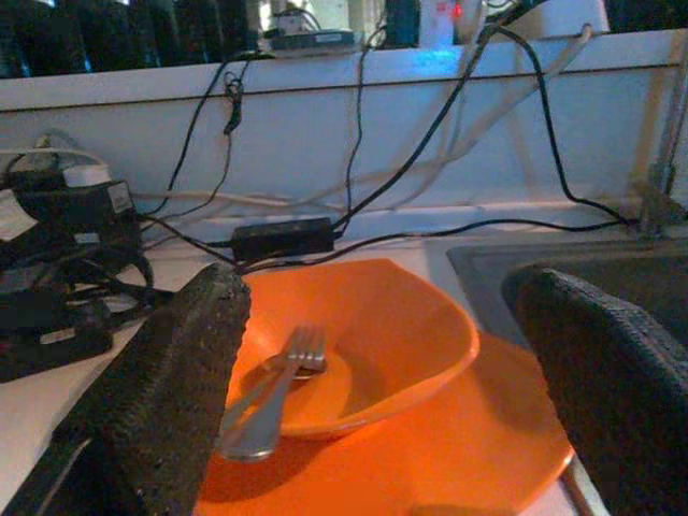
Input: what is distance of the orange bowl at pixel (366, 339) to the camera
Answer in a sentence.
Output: That's 12.8 inches.
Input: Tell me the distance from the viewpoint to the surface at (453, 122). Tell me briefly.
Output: About 20.9 inches.
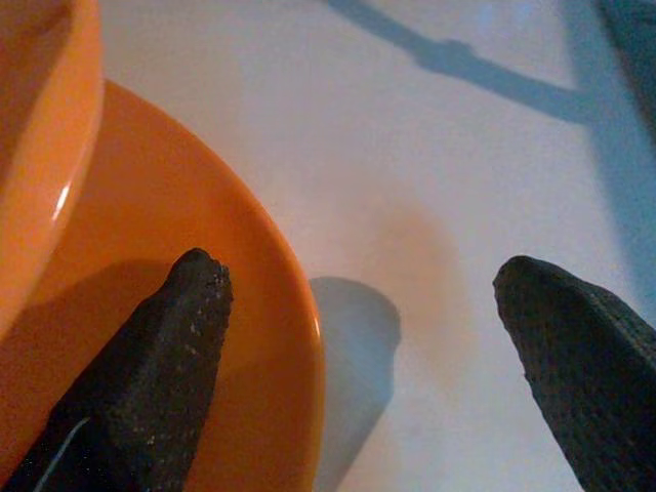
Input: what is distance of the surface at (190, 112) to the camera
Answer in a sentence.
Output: That's 6.3 inches.
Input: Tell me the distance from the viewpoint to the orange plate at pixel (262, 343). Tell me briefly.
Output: About 3.9 inches.
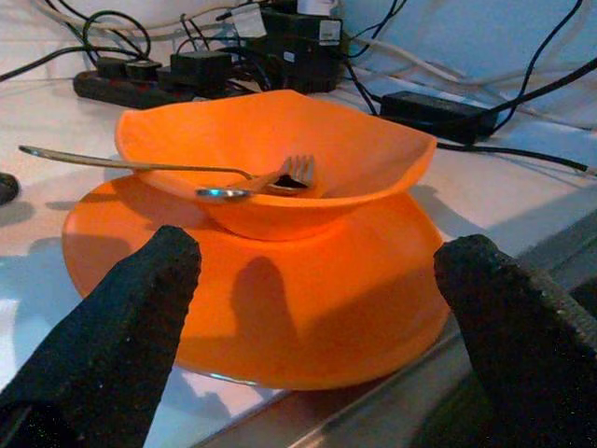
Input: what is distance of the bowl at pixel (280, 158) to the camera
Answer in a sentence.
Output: That's 11.8 inches.
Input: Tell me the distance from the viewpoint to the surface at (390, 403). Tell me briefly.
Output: About 6.0 inches.
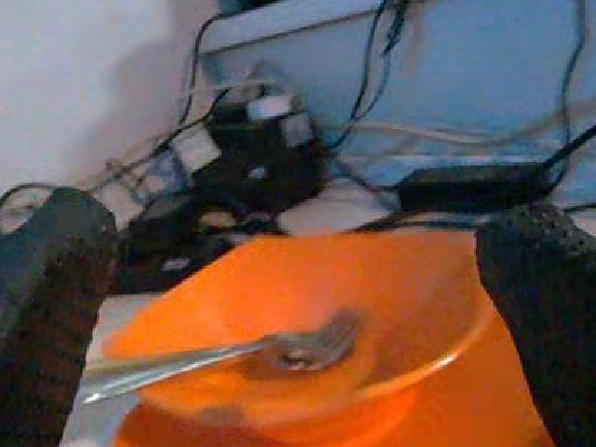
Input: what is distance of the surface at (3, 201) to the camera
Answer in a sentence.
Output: That's 25.4 inches.
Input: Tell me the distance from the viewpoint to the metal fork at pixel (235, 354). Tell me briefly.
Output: About 11.4 inches.
